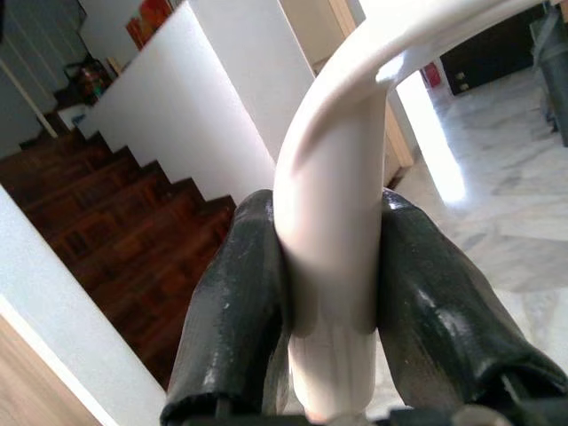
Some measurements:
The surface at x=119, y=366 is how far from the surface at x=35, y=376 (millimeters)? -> roughly 444 mm
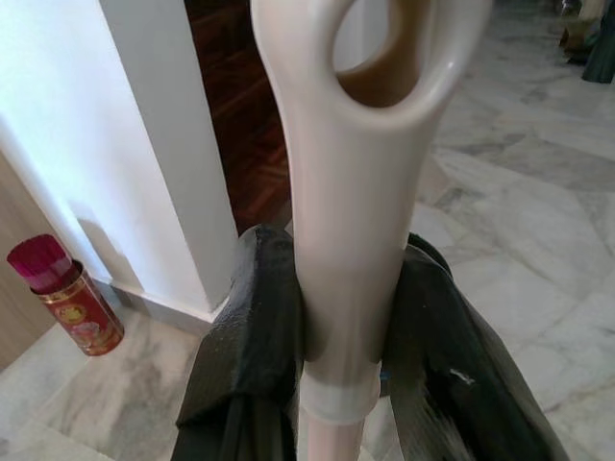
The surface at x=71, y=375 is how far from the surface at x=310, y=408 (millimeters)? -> roughly 1001 mm
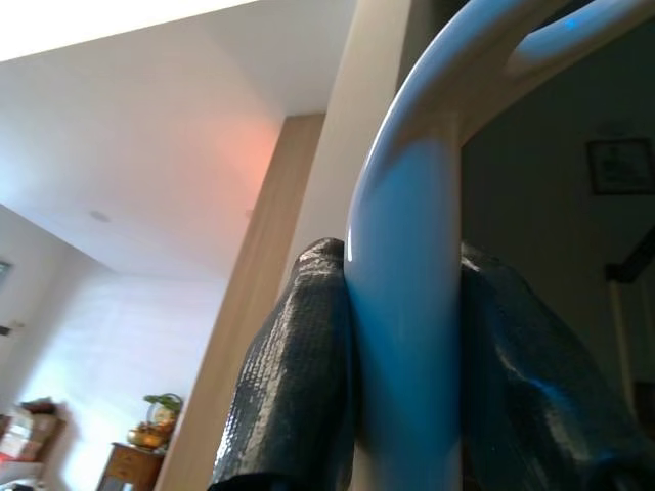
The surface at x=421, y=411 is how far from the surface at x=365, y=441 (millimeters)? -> roughly 13 mm
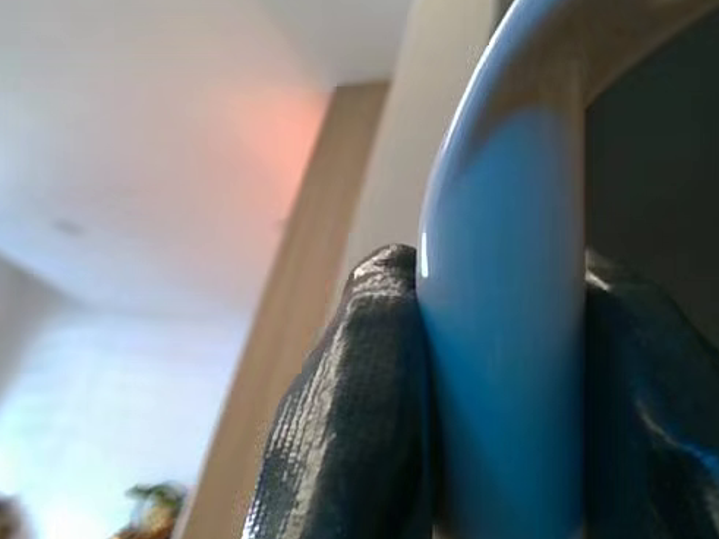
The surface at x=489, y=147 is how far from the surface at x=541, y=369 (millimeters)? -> roughly 26 mm
